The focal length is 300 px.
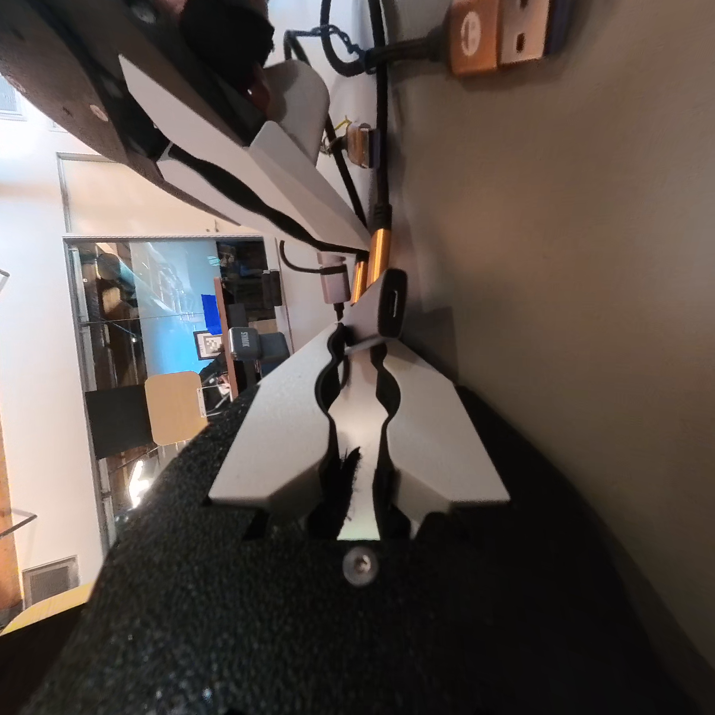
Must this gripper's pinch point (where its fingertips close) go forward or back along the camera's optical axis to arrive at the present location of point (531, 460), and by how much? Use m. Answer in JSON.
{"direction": "back", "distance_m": 0.080}

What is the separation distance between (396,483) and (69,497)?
4327mm

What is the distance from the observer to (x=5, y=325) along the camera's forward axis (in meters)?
2.979

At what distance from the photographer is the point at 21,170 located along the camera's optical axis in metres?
3.156

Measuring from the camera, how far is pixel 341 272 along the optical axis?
0.538 feet

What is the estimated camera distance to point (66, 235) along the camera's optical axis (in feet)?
10.445

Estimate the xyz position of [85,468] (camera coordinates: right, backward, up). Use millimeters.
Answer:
(-2776, -3061, -1134)

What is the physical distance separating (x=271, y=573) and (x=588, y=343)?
0.244ft

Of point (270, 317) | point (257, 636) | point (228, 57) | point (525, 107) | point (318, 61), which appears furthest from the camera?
point (270, 317)

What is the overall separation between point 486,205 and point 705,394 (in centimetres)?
6.2

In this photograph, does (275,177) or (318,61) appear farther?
(318,61)

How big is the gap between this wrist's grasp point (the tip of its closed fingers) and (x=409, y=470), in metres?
0.094

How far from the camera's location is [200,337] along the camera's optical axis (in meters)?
2.478

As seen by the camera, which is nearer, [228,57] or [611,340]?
[611,340]

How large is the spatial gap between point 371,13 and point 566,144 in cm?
10.7

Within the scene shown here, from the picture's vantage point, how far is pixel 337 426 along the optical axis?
268 mm

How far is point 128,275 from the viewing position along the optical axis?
344.8 centimetres

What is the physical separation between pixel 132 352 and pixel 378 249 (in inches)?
163.28

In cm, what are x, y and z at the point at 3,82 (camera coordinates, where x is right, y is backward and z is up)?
(-371.7, -314.7, 288.9)

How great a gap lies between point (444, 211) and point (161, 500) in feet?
0.362

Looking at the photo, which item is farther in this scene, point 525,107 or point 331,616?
point 525,107

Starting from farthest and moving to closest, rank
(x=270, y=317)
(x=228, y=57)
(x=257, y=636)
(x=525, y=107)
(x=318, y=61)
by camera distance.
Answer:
(x=270, y=317) → (x=318, y=61) → (x=228, y=57) → (x=525, y=107) → (x=257, y=636)

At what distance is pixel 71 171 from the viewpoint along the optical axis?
131.79 inches

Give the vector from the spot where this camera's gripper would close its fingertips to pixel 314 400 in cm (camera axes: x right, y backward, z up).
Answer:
(-1.3, 6.3, -2.8)

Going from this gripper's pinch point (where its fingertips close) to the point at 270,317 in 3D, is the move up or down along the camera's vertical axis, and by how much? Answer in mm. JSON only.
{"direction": "up", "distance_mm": 526}

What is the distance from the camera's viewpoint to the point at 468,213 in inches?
3.51

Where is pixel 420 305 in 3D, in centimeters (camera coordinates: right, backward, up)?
(2.5, -11.9, 2.0)
